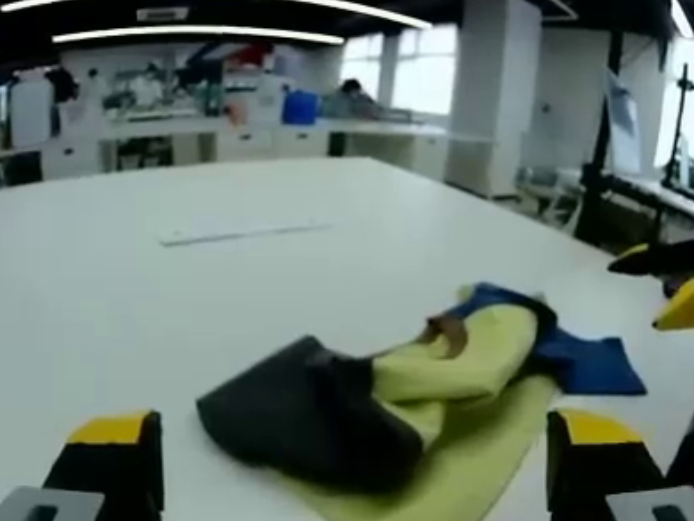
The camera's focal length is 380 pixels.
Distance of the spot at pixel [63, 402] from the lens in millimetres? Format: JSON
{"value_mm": 222}

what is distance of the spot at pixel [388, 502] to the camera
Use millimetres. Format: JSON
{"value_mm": 190}

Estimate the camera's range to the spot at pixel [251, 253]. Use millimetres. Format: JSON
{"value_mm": 500}

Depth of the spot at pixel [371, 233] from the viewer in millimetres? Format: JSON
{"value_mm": 600}

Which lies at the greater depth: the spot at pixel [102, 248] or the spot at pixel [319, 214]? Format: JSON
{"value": "spot at pixel [319, 214]"}

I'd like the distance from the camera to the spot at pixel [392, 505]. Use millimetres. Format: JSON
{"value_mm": 187}

